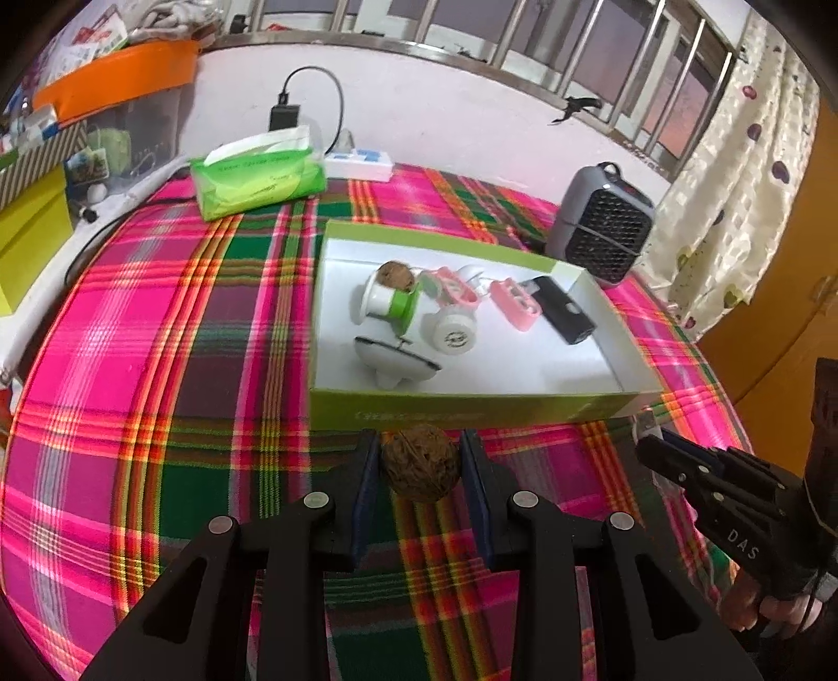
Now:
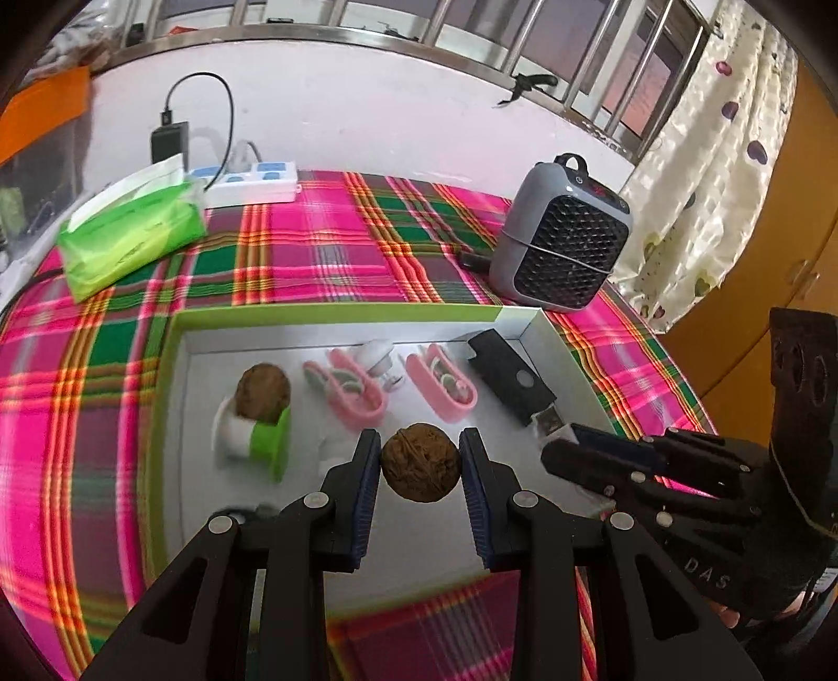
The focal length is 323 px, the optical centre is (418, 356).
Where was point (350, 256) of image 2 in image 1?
[439, 223]
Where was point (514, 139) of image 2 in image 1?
[565, 153]
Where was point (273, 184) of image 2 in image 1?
[373, 165]
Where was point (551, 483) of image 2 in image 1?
[593, 387]
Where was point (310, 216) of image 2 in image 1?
[404, 194]
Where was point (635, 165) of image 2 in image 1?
[671, 183]
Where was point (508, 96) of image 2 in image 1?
[561, 115]
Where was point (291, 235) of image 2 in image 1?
[392, 203]
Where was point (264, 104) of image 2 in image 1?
[358, 102]
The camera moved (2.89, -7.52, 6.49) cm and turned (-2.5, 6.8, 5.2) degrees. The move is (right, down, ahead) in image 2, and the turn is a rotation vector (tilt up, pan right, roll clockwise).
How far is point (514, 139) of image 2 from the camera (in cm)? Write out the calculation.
Same point in image 1: (565, 153)
Lens distortion: too large to triangulate
Depth by eye ≈ 44.6 cm
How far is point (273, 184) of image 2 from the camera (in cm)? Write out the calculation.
Same point in image 1: (373, 165)
Lens distortion: too large to triangulate
Depth by eye ≈ 27.8 cm
